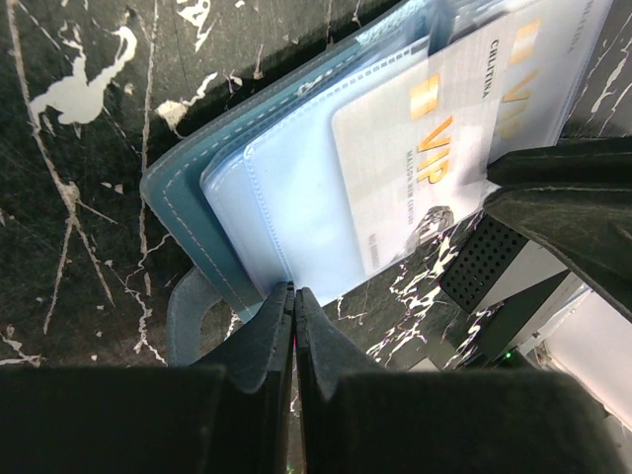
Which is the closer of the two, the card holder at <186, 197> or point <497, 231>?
card holder at <186, 197>
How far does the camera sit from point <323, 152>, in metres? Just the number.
0.107
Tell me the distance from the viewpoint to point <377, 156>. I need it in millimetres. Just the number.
119
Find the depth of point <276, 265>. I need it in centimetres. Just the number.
13.0
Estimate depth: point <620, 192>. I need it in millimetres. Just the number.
129
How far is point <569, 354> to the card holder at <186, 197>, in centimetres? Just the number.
93.5
